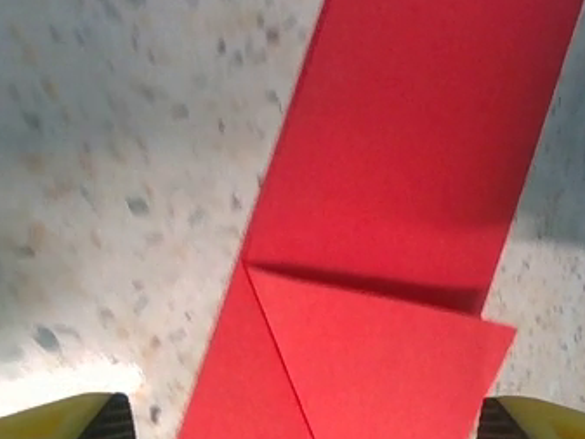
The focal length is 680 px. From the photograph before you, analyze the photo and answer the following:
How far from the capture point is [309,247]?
0.148 meters

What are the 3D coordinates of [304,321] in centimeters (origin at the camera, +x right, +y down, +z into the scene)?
(0.3, 2.3, 15.2)

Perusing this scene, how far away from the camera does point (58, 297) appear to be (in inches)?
4.41

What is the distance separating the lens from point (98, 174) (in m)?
0.111

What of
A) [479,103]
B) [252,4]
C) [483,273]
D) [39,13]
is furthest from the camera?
[483,273]

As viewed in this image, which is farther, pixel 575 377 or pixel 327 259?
pixel 575 377

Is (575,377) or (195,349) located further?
(575,377)

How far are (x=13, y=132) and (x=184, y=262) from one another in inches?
1.59

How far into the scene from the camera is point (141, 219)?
0.118 metres

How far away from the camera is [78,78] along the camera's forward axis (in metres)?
0.105

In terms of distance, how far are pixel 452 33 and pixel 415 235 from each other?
50 mm

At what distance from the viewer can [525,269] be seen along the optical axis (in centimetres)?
21.3

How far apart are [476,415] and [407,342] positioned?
0.053m

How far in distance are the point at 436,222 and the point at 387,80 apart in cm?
4.4

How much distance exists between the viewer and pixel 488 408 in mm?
91

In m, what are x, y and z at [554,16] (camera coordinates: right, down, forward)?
(0.075, -0.058, 0.189)

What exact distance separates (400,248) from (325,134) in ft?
0.136

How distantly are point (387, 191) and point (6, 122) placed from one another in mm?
89

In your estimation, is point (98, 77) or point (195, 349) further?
point (195, 349)

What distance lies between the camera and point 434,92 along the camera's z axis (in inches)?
6.38

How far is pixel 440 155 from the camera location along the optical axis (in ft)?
0.557

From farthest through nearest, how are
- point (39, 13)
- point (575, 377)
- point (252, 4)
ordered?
1. point (575, 377)
2. point (252, 4)
3. point (39, 13)

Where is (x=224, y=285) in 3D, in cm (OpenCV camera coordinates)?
(-1.3, 1.3, 13.5)
